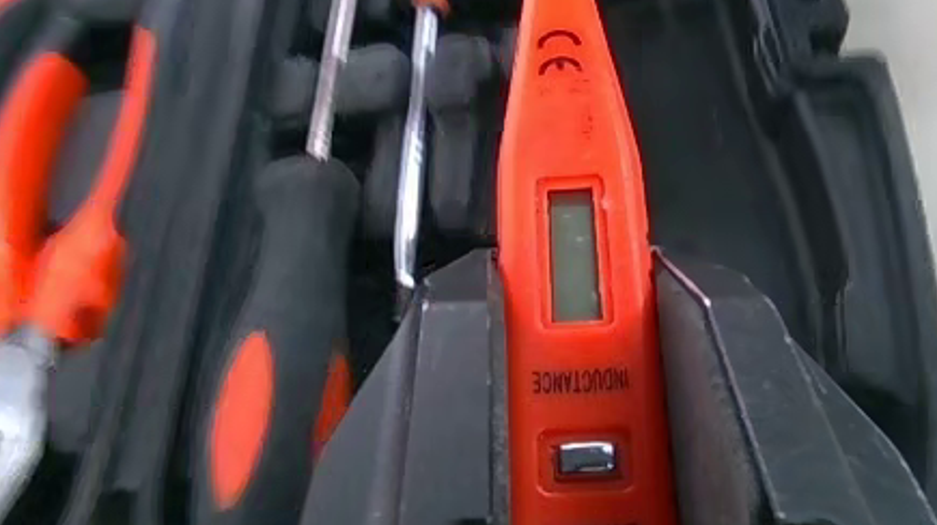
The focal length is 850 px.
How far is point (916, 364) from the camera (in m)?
0.140
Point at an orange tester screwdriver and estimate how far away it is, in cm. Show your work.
Location: (576, 259)
Opposite edges: (503, 279), (649, 274)
Apparent size = sqrt((649 - 503)**2 + (279 - 274)**2) = 146 px
True size ~ 1.5 cm
Depth = focal length * true size / apparent size = 850 * 1.5 / 146 = 8.7 cm
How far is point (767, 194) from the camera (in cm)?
17.8
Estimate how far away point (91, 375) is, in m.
0.176
